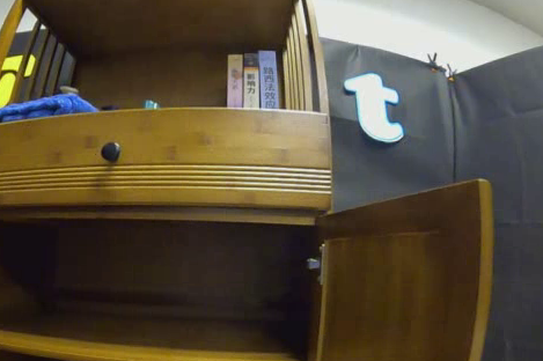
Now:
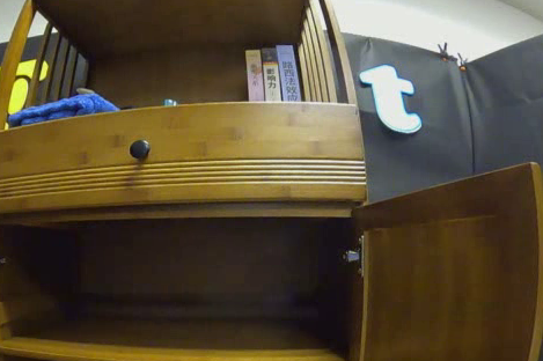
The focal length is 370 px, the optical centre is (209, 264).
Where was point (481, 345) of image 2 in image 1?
[423, 357]
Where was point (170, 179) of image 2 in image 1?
[139, 182]
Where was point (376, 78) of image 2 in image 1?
[361, 86]
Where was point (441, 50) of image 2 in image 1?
[430, 60]
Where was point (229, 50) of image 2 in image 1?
[214, 53]
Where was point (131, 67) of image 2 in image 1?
[116, 67]
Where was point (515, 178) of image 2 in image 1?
[463, 194]
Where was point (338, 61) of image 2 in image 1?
[315, 70]
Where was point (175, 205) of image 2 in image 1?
[142, 207]
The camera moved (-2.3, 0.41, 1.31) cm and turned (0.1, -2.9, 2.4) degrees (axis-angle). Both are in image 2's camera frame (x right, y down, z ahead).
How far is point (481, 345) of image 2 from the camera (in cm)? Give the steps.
Match in image 1: (423, 357)
Lens distortion: too large to triangulate
Estimated depth ≈ 19.8 cm
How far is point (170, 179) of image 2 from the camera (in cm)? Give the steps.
Match in image 1: (139, 182)
Lens distortion: too large to triangulate
Estimated depth ≈ 44.1 cm
